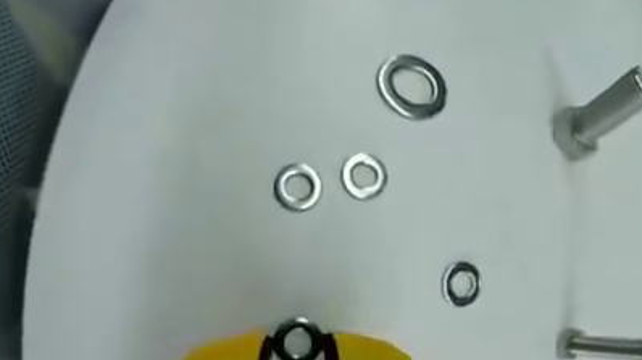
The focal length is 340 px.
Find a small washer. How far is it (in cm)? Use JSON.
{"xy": [357, 191], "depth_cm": 13.6}
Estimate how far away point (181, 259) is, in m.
0.130
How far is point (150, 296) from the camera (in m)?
0.126
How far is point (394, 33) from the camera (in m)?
0.160
